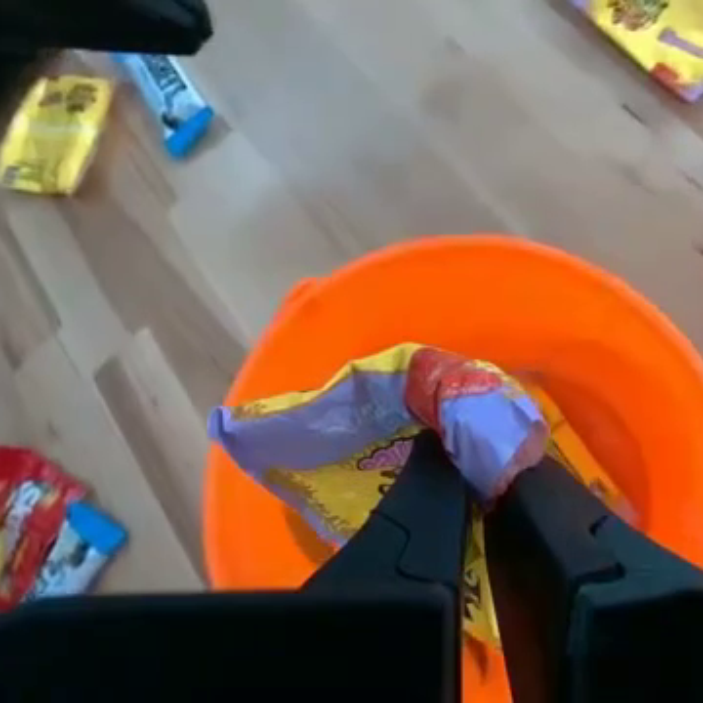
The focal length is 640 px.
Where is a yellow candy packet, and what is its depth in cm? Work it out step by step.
Pixel: (47, 147)
Edges: (31, 192), (73, 76)
Apparent size = sqrt((73 - 31)^2 + (192 - 76)^2) = 123 px
True size: about 7.7 cm
Distance = focal length * true size / apparent size = 640 * 7.7 / 123 = 40.1 cm
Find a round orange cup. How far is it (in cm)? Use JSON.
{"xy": [491, 295], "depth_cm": 20.0}
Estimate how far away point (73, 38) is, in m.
0.170
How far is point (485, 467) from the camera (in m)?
0.087
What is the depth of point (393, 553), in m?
0.065
